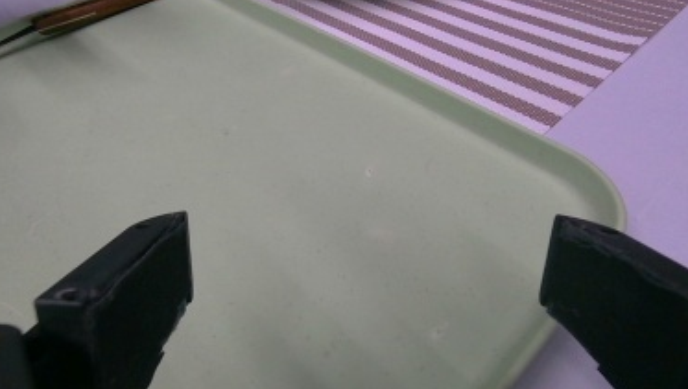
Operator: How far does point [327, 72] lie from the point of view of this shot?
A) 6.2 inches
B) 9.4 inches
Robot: B
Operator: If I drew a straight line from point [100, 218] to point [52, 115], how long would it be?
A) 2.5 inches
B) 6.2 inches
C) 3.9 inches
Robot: C
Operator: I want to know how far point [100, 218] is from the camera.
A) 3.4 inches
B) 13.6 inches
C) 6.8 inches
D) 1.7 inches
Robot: C
